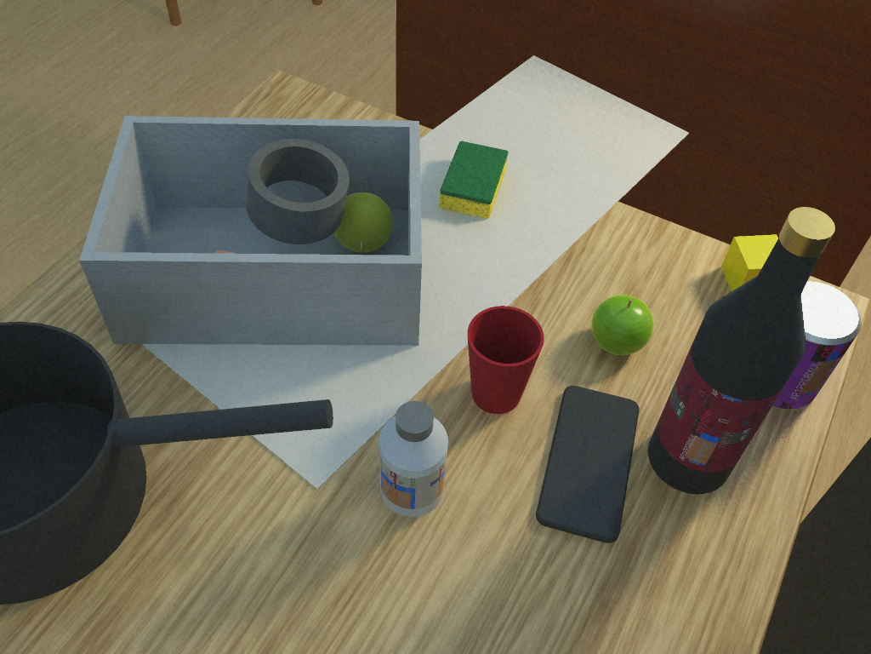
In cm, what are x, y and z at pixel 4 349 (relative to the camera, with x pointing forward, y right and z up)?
(74.7, -36.9, -1.9)

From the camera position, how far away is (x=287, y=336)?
33.66 inches

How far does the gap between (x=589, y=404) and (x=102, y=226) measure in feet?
1.573

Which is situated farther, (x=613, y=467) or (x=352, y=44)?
(x=352, y=44)

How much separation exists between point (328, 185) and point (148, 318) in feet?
0.733

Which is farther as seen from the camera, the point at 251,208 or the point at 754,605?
the point at 251,208

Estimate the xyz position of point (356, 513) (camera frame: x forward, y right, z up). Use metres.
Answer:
(0.756, -0.068, -0.162)

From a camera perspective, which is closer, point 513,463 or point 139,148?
point 513,463

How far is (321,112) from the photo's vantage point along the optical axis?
1.096 m

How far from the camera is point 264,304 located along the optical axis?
0.816 meters

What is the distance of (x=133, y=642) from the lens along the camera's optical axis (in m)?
0.681

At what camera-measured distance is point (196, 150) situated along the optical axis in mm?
913

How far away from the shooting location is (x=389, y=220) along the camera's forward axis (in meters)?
0.914

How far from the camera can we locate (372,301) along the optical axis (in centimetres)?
81.6

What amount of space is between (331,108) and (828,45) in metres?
0.632

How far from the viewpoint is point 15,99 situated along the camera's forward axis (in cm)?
207.4

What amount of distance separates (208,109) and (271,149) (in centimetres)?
131.8

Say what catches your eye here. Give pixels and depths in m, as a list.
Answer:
- phone (589, 464): 0.786 m
